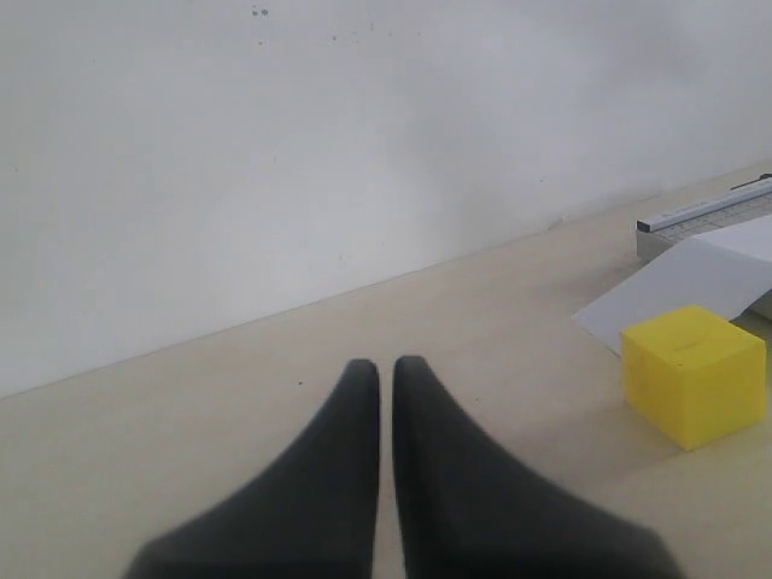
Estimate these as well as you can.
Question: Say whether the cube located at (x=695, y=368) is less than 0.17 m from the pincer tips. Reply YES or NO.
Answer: NO

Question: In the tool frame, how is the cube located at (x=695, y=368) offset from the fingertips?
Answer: right by 0.192 m / down by 0.111 m / forward by 0.199 m

